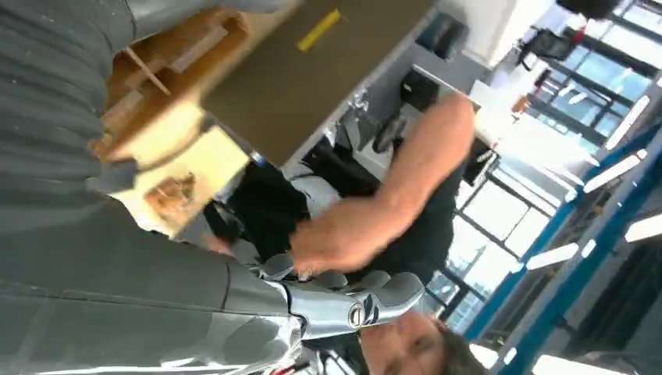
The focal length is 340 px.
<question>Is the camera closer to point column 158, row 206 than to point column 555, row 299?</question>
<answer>Yes.</answer>
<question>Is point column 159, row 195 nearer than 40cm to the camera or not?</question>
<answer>No.</answer>
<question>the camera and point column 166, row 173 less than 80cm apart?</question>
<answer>Yes.</answer>
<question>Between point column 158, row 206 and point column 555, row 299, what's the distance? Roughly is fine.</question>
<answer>447cm.</answer>
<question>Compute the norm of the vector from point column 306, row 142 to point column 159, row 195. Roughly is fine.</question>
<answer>35cm.</answer>
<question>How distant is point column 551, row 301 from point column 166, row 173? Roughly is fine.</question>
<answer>446cm.</answer>
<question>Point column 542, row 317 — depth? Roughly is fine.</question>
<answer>378cm.</answer>
